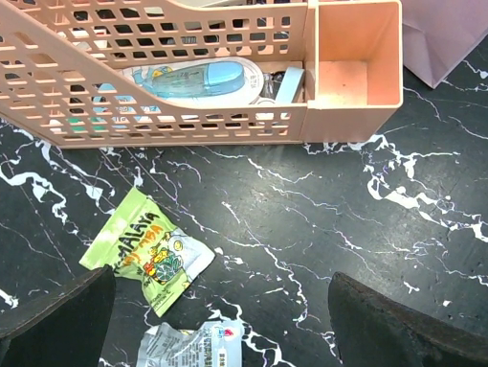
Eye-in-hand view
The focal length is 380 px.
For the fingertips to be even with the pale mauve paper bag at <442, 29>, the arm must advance 236 millimetres.
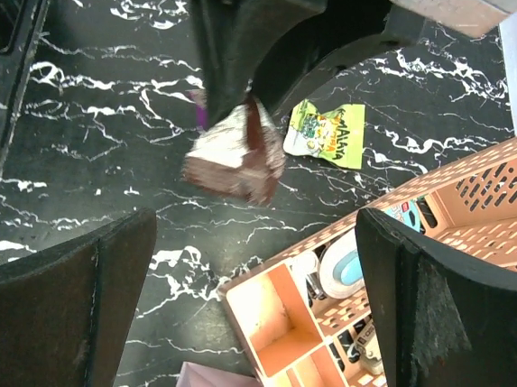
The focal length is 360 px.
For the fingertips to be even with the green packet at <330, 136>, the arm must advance 246 millimetres.
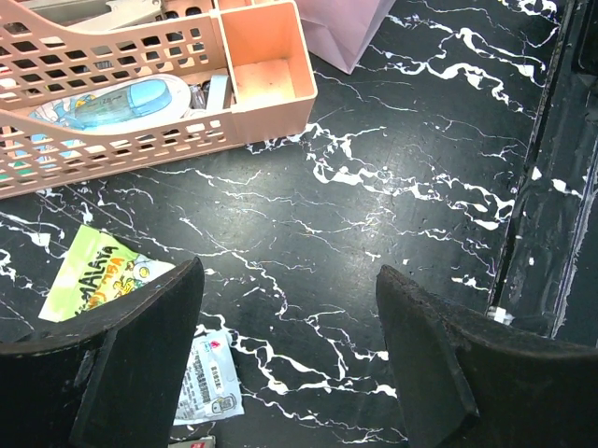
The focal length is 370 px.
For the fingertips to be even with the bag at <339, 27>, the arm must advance 267 millimetres.
